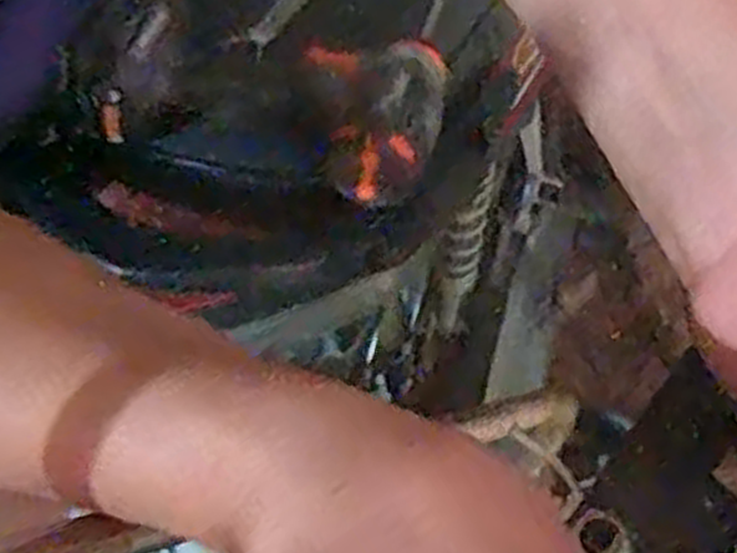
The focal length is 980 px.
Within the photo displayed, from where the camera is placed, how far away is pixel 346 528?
0.197 meters

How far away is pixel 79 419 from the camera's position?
9.70 inches

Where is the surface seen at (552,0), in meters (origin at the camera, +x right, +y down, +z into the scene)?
(0.055, -0.082, 0.285)

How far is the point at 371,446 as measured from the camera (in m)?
0.208

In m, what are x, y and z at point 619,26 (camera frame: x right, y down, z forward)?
(0.070, -0.070, 0.264)

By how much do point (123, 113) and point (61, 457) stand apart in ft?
1.103

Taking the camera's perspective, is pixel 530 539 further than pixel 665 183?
No

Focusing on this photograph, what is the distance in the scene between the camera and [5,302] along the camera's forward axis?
338mm

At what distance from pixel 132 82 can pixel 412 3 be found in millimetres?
230

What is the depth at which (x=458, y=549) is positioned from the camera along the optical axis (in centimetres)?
18.4

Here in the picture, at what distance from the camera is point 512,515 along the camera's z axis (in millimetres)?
190

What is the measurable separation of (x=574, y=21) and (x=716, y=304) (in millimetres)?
94

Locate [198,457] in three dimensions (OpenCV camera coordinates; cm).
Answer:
(-3.9, 4.2, 23.5)

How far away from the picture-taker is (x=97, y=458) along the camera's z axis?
0.815ft

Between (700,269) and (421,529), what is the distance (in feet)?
0.350

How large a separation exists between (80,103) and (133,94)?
0.029 meters

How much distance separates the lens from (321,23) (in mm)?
701

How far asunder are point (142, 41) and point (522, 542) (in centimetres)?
43.4

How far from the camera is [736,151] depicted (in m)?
0.235
